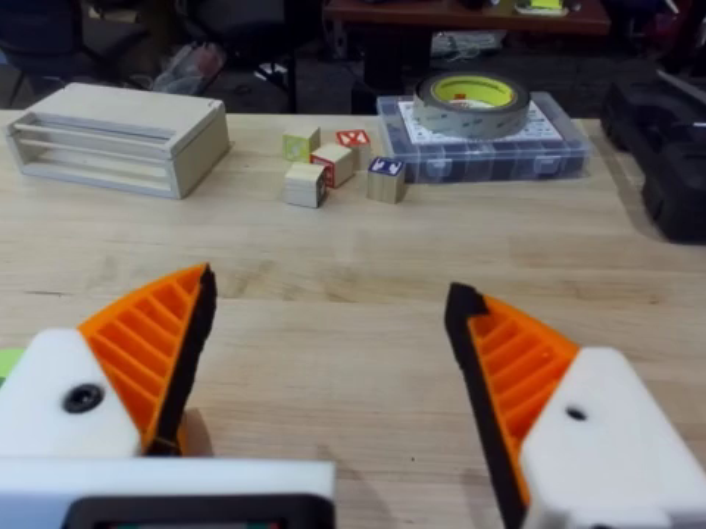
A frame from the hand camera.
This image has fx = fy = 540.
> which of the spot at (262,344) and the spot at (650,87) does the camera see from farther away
spot at (650,87)
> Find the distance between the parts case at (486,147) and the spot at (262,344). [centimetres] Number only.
28.9
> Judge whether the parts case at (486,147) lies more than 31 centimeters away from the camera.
yes
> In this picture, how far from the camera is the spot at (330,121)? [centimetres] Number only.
62.3
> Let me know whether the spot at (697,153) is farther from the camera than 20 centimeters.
yes
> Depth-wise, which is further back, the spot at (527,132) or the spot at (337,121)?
spot at (337,121)
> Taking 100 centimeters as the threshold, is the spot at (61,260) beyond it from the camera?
no
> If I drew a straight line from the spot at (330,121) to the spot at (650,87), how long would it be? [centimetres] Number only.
33.3
